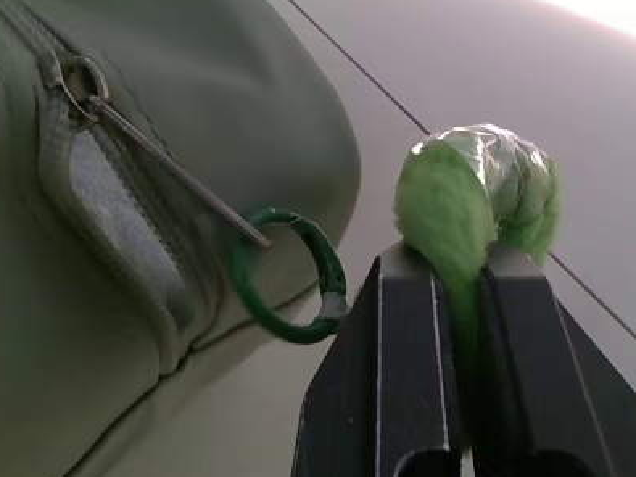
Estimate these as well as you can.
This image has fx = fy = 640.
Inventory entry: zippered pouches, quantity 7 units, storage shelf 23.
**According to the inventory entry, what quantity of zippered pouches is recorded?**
The recorded quantity of zippered pouches is 7 units.

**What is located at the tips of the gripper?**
A fuzzy green item with clear, shiny material

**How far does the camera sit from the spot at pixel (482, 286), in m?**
0.076 m

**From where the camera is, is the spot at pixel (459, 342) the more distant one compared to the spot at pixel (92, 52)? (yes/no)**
no

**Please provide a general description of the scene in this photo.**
A dark gripper extends up from the bottom of the view, with a fuzzy green item and some clear, shiny material at its tips. To the left is a greyish-green padded object with a partly open zipper, and a green ring hangs near the end of its long metal pull. The background is a pale surface crossed by a thin dark line.

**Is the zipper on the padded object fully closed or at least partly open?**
At least partly open

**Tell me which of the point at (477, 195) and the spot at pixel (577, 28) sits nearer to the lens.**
the point at (477, 195)

